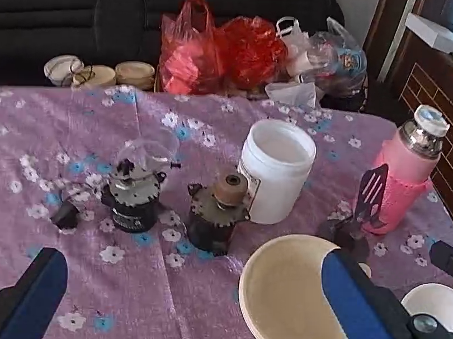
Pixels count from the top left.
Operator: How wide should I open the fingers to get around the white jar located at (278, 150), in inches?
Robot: 3.1 in
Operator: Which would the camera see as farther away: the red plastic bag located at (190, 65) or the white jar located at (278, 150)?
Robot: the red plastic bag
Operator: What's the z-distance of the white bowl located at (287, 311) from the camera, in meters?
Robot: 0.326 m
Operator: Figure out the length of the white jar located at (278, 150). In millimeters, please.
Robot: 127 mm
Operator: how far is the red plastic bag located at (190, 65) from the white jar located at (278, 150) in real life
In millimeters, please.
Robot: 729 mm
